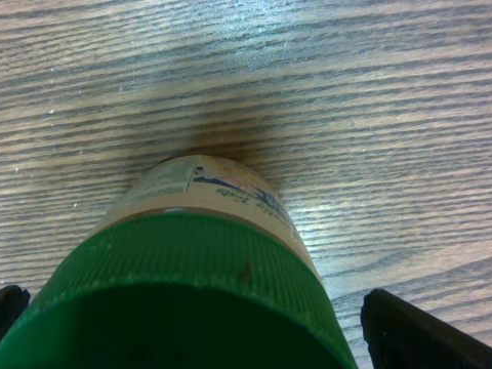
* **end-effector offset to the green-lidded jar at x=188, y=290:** 0.1 in left, 1.4 in up, 1.3 in back
